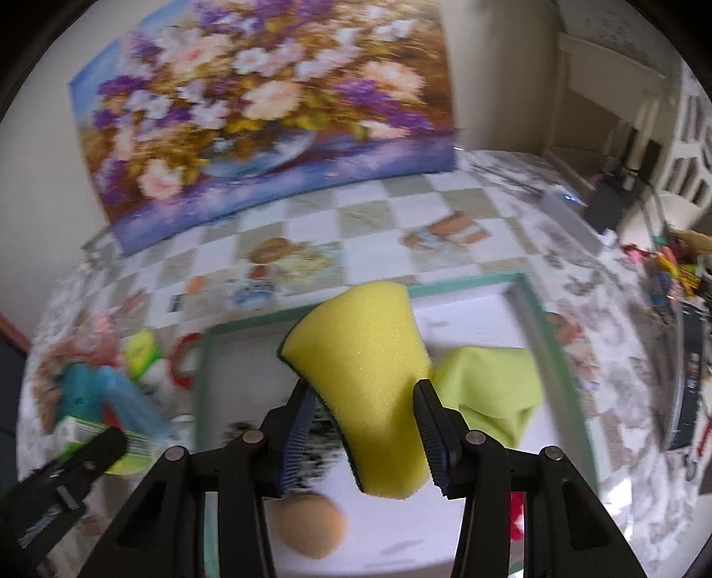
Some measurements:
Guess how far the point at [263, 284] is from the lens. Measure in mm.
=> 275 millimeters
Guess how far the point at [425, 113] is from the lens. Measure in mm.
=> 290 millimeters
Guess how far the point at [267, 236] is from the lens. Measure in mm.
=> 315 millimeters
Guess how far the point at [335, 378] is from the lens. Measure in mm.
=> 100 millimeters
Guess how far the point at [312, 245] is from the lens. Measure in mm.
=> 296 millimeters
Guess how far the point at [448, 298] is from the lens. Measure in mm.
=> 230 millimeters
